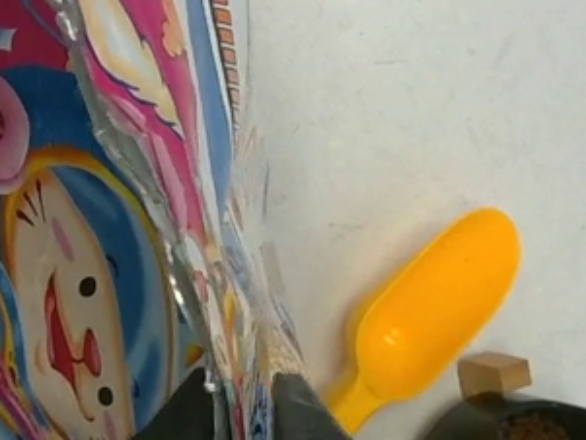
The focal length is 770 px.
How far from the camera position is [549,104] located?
511mm

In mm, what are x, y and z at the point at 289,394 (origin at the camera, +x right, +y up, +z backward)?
(-1, -28, -123)

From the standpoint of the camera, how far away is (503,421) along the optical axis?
1.409ft

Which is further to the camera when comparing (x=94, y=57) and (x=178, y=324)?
(x=178, y=324)

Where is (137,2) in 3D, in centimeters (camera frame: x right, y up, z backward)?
(-2.5, 3.5, -12.7)

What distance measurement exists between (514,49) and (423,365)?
21.4cm

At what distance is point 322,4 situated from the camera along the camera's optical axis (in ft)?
1.482

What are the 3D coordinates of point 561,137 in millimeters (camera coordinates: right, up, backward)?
(175, 53, -514)

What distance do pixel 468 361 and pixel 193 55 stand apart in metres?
0.366

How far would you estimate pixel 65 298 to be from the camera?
0.191m

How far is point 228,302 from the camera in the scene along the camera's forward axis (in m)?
0.130

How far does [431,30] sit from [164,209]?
388 mm

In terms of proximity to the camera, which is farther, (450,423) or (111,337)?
(450,423)

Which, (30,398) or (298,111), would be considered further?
(298,111)

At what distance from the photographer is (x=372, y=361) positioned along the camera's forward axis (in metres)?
0.412

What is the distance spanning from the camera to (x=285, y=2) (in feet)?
1.453

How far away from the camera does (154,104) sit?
4.87 inches

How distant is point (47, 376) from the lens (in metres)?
0.204

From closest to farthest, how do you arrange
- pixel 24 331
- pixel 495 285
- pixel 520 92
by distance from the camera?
pixel 24 331 < pixel 495 285 < pixel 520 92

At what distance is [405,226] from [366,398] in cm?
11.2

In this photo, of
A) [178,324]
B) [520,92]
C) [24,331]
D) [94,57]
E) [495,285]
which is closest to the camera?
[94,57]

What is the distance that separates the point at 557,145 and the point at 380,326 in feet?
0.619
